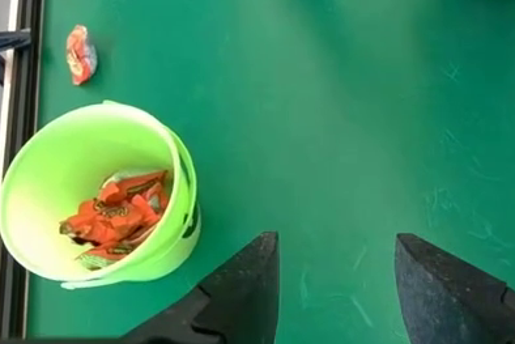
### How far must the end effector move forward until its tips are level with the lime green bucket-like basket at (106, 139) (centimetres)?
27.6 centimetres.

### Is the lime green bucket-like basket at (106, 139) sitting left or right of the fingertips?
Left.

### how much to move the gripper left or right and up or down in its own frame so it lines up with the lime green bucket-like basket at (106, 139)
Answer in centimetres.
18.8 centimetres left, then 4.3 centimetres down.

